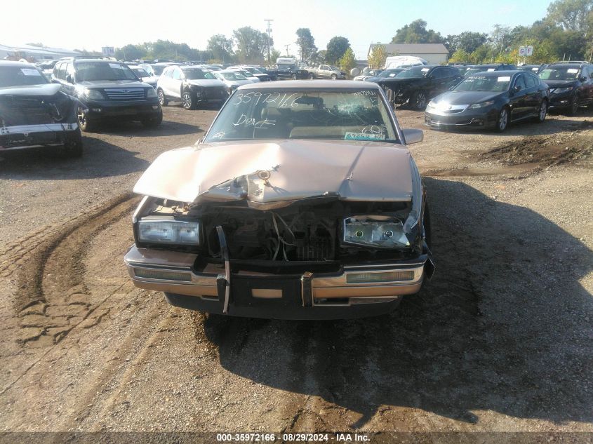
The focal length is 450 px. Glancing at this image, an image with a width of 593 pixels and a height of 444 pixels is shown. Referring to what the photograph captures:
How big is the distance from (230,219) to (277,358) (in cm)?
99

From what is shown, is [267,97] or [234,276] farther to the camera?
[267,97]

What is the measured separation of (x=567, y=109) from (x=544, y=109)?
219 cm

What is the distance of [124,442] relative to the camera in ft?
7.61

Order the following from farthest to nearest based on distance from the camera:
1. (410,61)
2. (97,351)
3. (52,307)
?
(410,61) > (52,307) > (97,351)

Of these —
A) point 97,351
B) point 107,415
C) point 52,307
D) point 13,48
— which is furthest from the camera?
point 13,48

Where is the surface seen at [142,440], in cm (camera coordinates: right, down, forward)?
(-81, 114, 234)

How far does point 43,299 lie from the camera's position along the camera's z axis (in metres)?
3.73

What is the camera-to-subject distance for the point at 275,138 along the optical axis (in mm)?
4066

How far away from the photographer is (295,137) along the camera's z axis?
4066 mm

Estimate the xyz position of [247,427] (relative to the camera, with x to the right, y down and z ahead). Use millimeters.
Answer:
(-266, 1115, 2416)

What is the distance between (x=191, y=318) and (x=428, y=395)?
1817 mm

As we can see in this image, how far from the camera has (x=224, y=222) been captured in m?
2.93

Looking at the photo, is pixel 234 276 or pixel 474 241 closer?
pixel 234 276

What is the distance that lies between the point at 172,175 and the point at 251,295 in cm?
102

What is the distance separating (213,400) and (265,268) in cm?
83

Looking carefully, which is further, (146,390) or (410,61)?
(410,61)

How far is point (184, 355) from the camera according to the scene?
9.90 ft

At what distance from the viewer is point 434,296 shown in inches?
145

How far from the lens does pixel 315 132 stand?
4.12m

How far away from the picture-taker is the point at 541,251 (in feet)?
14.8

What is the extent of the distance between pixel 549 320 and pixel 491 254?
1218mm

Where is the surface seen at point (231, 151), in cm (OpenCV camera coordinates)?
(-48, -52, 329)
